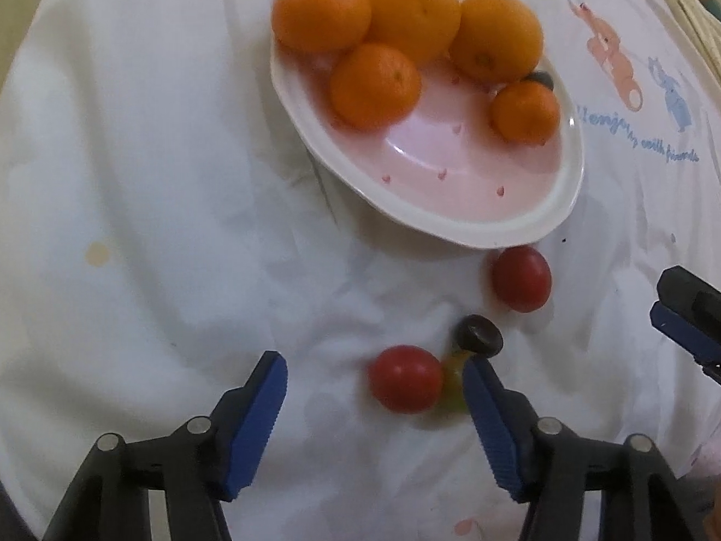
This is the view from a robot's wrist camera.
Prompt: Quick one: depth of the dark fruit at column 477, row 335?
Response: ~157 mm.

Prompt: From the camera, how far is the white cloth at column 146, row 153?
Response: ~112 mm.

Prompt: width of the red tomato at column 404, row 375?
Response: ~32 mm.

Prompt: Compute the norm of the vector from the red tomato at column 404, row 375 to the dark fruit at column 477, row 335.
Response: ~44 mm.

